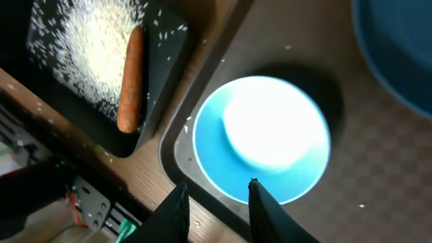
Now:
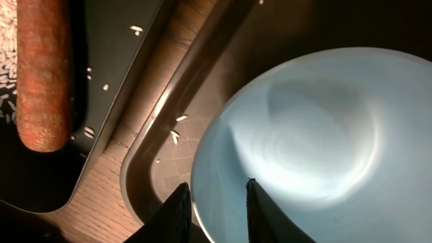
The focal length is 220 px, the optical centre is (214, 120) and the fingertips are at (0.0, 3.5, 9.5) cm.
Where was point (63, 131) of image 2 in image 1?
[134, 123]
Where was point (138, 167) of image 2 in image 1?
[167, 144]
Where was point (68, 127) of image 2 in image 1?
[136, 122]
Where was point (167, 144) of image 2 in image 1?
[182, 132]
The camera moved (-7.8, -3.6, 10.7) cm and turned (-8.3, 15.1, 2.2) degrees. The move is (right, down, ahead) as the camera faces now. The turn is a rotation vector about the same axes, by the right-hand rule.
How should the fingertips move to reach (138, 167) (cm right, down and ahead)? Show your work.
Same point in image 1: (167, 144)
Lens distortion: small
Without the rotation = (167, 144) rotated by (8.3, -15.1, -2.2) degrees = (102, 116)
Disparity in y = 116 − 167 = -51 px
Pixels from centre = 116 − 120 = -4 px
Depth = (focal length × move down − pixels from centre × move ahead) / disparity = (220 × (-3.6) − (-4) × 10.7) / (-51) = (-792 − (-42.8)) / (-51) = -749.2 / (-51) = 14.7 cm
Right of the camera = (x − centre x) × depth / focal length = (138 − 214) × 14.7 / 220 = -5.1 cm
Down from the camera = (y − centre y) × depth / focal length = (167 − 120) × 14.7 / 220 = 3.1 cm
From the fingertips = (right, down, depth) − fingertips = (-5.1, 3.1, 14.7) − (0.0, 3.5, 9.5) = (-5.1, -0.4, 5.2) cm
Would the fingertips close on that exact spot? no
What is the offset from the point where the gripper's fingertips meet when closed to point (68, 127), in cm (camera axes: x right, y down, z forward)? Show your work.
Same point in image 1: (136, 122)
Lens distortion: small
Without the rotation = (136, 122) rotated by (8.3, -15.1, -2.2) degrees = (60, 92)
Disparity in y = 92 − 127 = -35 px
Pixels from centre = 92 − 120 = -28 px
Depth = (focal length × move down − pixels from centre × move ahead) / disparity = (220 × (-3.6) − (-28) × 10.7) / (-35) = (-792 − (-299.6)) / (-35) = -492.4 / (-35) = 14.1 cm
Right of the camera = (x − centre x) × depth / focal length = (68 − 214) × 14.1 / 220 = -9.4 cm
Down from the camera = (y − centre y) × depth / focal length = (127 − 120) × 14.1 / 220 = 0.4 cm
From the fingertips = (right, down, depth) − fingertips = (-9.4, 0.4, 14.1) − (0.0, 3.5, 9.5) = (-9.4, -3.1, 4.6) cm
Would the fingertips close on that exact spot? no
